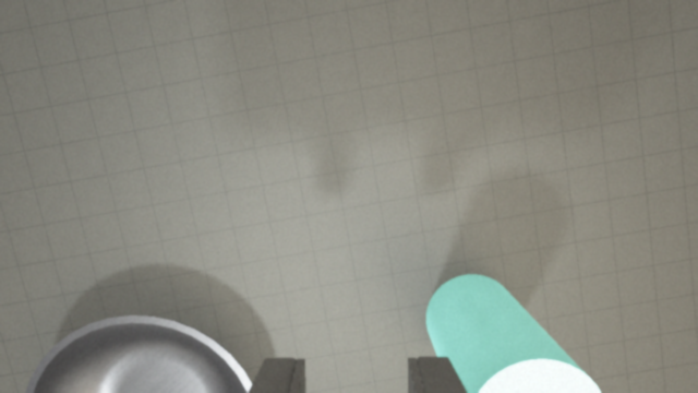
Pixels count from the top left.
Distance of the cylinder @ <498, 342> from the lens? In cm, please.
15.3
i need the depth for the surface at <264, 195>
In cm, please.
21.3
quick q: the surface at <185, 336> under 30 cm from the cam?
yes
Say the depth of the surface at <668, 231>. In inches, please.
8.5
